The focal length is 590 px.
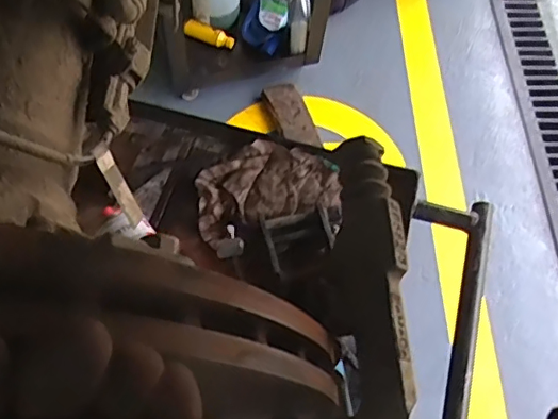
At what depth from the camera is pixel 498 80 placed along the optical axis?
6.289 ft

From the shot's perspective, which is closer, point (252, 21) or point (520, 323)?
point (520, 323)

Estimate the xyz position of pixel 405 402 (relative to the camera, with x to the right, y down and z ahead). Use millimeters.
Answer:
(44, 68, 211)

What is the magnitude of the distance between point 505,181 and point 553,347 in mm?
481

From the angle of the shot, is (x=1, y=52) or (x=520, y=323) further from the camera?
(x=520, y=323)

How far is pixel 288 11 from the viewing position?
171.2cm

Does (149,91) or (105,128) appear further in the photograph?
(149,91)

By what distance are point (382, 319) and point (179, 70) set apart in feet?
5.133

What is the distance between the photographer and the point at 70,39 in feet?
1.044

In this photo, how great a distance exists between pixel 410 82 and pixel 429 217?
1222 millimetres

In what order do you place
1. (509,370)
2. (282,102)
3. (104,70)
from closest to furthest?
1. (104,70)
2. (509,370)
3. (282,102)

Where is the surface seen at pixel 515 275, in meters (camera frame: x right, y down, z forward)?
(0.641, 0.180, 1.618)

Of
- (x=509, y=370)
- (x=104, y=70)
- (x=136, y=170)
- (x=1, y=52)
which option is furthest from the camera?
(x=509, y=370)

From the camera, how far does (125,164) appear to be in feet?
2.491

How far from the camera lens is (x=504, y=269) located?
5.333ft

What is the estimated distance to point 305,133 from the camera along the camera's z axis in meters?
1.704

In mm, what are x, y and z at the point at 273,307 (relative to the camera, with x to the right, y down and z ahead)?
(-2, 29, 177)

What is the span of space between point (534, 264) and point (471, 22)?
884 mm

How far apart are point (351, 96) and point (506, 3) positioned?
0.730m

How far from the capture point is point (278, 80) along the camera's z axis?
5.974 feet

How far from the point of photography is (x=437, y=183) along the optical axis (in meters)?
1.804

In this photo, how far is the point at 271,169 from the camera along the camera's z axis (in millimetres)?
738

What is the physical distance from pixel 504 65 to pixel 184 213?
62.38 inches
